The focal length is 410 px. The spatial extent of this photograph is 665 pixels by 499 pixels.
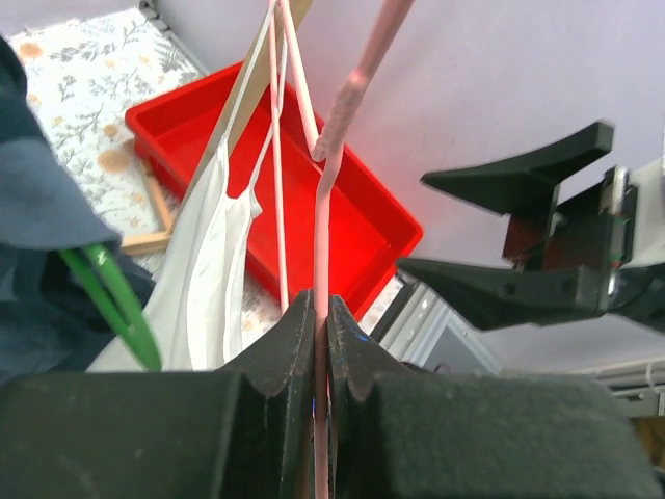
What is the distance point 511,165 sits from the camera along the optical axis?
274 millimetres

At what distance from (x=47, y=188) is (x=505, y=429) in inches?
6.29

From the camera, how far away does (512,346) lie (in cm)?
78.9

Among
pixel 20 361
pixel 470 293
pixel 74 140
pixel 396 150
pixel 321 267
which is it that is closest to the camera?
pixel 321 267

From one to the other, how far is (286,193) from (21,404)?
0.700 metres

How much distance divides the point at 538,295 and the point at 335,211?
1.817 ft

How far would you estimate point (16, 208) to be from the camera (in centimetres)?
14.1

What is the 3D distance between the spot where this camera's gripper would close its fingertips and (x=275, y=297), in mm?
491

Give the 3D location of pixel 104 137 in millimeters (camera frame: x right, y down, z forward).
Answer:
(-328, -172, 602)

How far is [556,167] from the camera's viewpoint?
9.99 inches

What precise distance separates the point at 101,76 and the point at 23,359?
493 mm

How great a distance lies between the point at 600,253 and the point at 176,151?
1.966 feet

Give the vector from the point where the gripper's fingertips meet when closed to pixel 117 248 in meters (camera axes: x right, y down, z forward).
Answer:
(-0.081, -0.020, 0.011)

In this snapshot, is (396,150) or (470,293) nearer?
(470,293)

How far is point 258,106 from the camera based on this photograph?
0.770 meters

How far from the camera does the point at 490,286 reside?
0.245 metres

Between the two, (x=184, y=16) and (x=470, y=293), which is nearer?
(x=470, y=293)

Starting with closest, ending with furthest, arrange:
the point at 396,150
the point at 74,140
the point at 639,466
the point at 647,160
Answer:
the point at 639,466 → the point at 647,160 → the point at 74,140 → the point at 396,150

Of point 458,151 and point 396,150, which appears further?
point 396,150

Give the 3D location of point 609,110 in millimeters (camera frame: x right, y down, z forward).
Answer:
(350, -175, 493)

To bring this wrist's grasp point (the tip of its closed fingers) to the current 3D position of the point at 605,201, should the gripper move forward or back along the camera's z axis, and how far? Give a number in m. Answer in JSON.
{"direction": "forward", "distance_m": 0.082}

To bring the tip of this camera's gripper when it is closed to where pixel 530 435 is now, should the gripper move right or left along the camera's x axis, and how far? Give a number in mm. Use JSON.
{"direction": "right", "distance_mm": 17}

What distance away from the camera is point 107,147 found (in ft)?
1.965

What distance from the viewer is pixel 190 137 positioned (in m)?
0.669

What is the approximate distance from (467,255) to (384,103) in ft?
0.988

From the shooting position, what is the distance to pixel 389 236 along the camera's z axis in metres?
0.778

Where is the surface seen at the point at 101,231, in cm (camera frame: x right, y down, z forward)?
(-8.2, -0.8, 14.9)
